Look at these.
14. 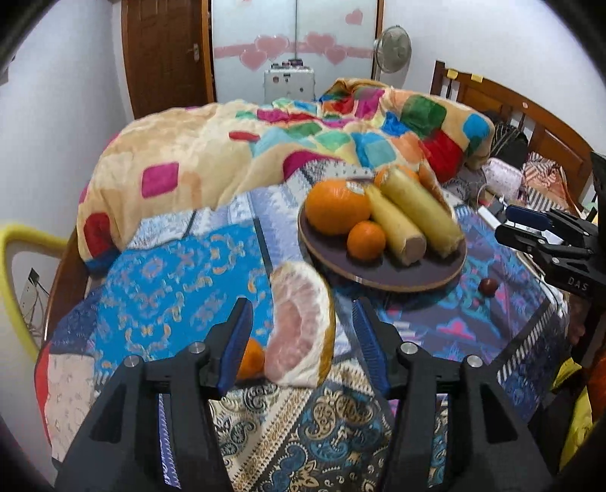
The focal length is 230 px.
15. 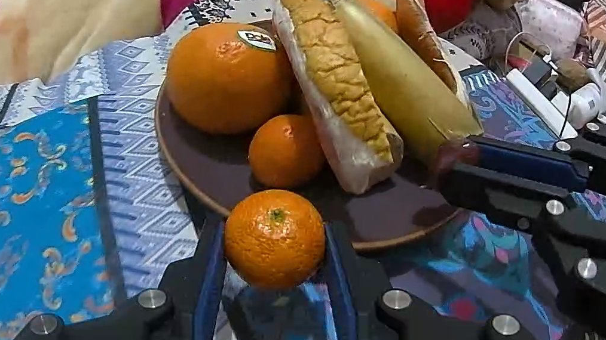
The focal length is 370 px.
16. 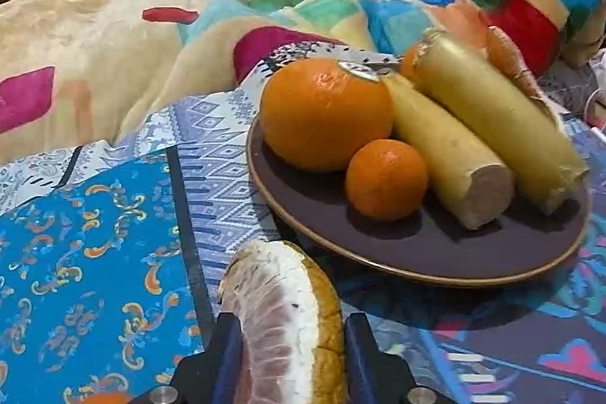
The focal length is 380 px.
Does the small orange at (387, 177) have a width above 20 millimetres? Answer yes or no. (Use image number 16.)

Yes

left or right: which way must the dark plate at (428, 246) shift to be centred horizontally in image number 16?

Left

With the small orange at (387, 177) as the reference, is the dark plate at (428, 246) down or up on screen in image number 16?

Down

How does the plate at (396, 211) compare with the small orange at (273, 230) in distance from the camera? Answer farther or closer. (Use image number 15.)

Farther

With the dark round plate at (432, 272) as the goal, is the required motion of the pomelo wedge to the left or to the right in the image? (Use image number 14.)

Right

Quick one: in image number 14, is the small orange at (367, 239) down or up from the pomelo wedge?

Up

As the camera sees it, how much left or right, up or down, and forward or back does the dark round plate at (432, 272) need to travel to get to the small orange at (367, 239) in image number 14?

69 millimetres to the left, 31 millimetres up, 1 millimetre back

